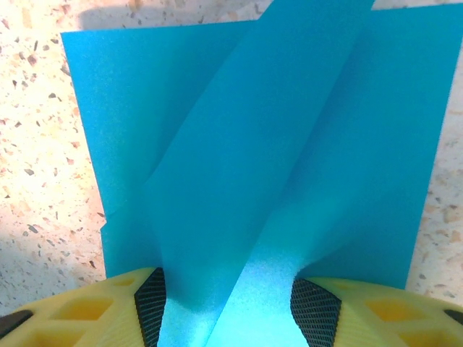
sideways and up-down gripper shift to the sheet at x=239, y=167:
Right: 0 cm; up: 4 cm
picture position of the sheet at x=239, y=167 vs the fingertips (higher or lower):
Higher
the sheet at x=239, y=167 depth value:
8 cm
